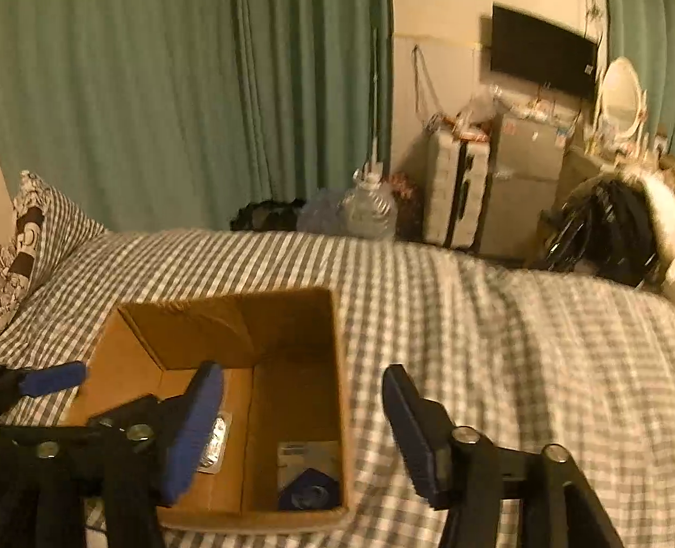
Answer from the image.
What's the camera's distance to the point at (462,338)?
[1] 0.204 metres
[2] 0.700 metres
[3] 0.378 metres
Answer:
3
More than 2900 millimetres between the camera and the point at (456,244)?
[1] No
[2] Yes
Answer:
1
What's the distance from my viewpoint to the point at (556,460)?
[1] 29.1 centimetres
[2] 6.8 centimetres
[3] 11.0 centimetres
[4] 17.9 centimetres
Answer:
2
